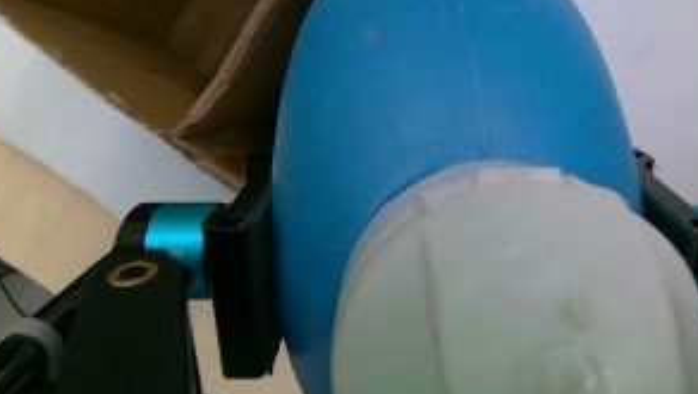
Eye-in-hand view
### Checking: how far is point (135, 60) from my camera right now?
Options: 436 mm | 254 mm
254 mm

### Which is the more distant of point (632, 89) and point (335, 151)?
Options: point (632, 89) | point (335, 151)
point (632, 89)

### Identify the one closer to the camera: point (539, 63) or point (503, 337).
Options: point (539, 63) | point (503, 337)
point (503, 337)

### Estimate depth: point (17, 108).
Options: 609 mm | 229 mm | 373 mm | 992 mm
373 mm

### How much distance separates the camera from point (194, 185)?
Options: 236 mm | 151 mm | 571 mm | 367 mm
367 mm

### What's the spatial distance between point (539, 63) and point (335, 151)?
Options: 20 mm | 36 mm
36 mm

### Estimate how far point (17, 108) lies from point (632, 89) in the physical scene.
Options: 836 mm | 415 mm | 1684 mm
415 mm

